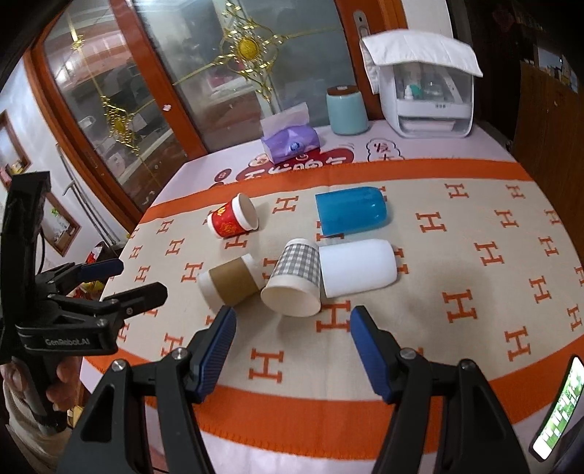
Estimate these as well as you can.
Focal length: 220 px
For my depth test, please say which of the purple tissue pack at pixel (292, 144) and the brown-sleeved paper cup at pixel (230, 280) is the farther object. The purple tissue pack.
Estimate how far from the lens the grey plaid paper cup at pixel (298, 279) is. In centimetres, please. 24.8 centimetres.
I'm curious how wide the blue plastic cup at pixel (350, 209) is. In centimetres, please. 6.8 centimetres.
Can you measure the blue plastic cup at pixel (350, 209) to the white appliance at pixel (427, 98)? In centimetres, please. 40.5 centimetres.
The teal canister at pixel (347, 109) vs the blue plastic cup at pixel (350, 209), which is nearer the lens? The blue plastic cup.
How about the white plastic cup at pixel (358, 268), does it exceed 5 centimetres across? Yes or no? Yes.
